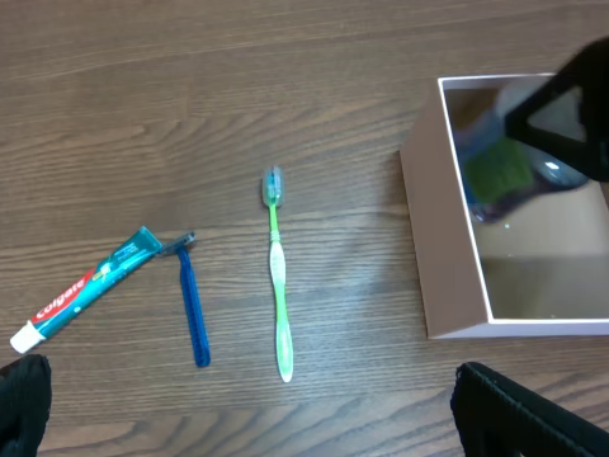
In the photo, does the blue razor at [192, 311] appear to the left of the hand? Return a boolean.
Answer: True
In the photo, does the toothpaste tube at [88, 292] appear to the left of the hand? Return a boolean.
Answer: True
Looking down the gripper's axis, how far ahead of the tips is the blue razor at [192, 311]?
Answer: About 9 inches along the axis.
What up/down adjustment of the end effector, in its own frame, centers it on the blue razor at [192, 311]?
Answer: The gripper should go 6 inches down.
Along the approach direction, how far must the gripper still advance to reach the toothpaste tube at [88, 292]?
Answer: Looks like 9 inches.
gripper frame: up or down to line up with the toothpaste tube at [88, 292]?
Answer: It's down in the gripper's frame.
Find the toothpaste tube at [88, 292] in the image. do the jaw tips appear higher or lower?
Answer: In the image, the jaw tips appear lower than the toothpaste tube at [88, 292].
